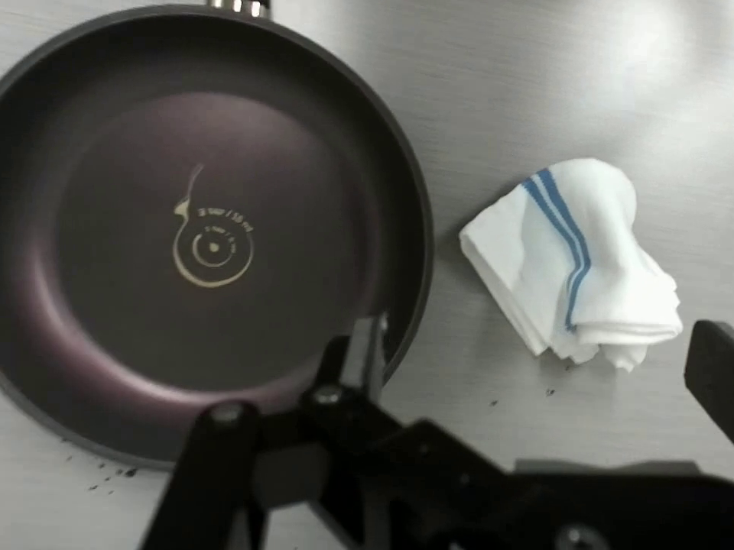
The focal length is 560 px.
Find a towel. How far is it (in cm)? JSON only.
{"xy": [581, 289], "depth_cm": 41.4}
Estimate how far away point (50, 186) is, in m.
0.401
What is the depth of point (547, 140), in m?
0.462
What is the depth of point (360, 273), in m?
0.441
